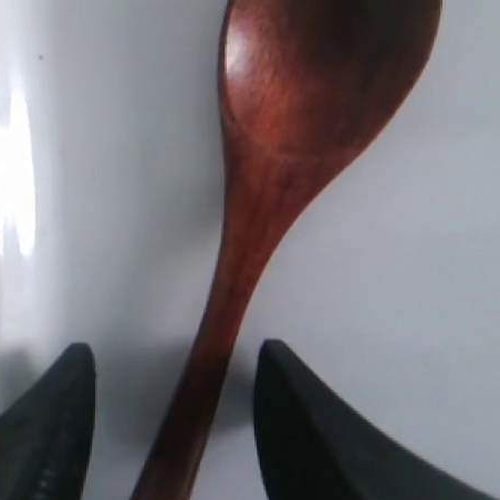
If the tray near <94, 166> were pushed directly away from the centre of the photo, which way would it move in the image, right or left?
left
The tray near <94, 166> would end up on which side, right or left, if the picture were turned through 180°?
right
